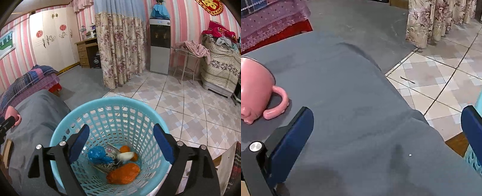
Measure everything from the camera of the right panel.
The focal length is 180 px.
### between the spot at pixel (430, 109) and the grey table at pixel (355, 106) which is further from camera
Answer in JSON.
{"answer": "spot at pixel (430, 109)"}

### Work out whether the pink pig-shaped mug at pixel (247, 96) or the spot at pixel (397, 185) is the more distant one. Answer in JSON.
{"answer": "pink pig-shaped mug at pixel (247, 96)"}

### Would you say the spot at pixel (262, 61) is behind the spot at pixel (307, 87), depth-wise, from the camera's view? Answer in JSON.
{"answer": true}

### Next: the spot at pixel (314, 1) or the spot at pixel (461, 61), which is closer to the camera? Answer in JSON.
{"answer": "spot at pixel (461, 61)"}

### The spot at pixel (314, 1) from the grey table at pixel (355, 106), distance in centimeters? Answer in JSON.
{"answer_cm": 233.0}

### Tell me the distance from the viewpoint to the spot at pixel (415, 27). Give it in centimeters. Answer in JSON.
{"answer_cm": 99.7}

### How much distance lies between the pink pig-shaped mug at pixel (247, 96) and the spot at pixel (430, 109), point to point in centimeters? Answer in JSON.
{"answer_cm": 77.6}

